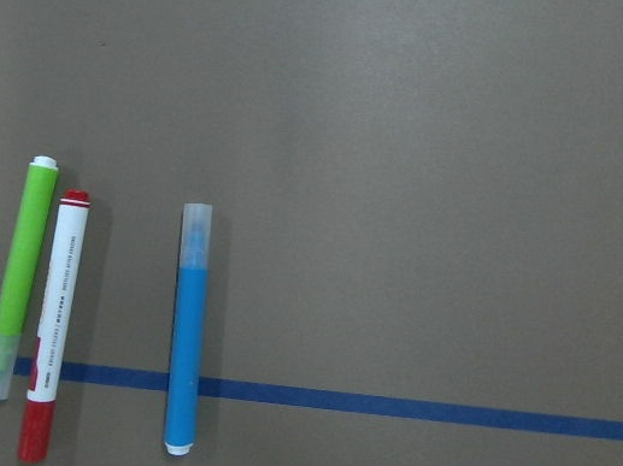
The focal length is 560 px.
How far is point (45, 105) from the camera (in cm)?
32.3
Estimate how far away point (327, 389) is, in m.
0.306
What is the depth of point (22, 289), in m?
0.306
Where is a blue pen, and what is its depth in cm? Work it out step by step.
Location: (197, 216)
Endpoints: (178, 455), (197, 204)
Size in pixels = sqrt((197 - 178)^2 + (455 - 204)^2) = 252 px
Real size ≈ 13.3 cm
Depth = focal length * real size / size in pixels = 560 * 13.3 / 252 = 29.6 cm
